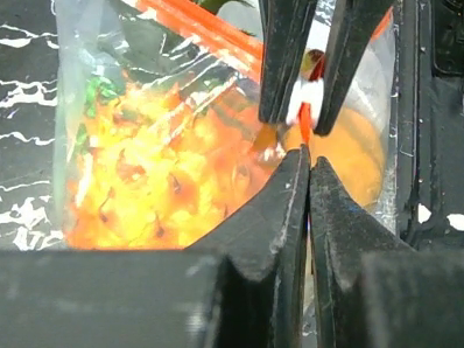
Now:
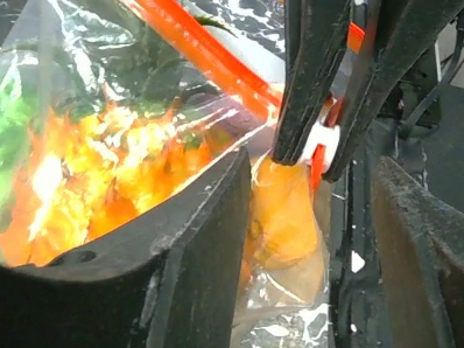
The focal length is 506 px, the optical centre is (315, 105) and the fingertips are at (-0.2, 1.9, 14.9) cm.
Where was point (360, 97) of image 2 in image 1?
[339, 49]
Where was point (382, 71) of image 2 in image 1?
[359, 20]
